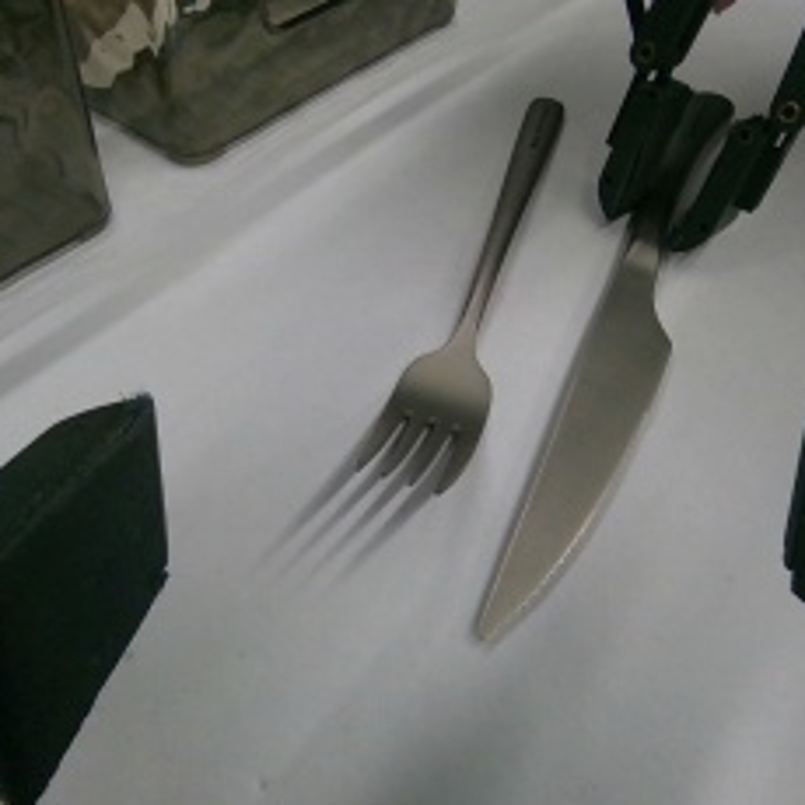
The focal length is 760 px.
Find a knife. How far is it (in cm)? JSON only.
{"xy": [624, 355], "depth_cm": 20.2}
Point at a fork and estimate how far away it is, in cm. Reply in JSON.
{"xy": [432, 418], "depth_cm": 18.4}
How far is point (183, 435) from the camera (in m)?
0.175
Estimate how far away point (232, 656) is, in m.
0.144
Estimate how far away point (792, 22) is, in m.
0.344
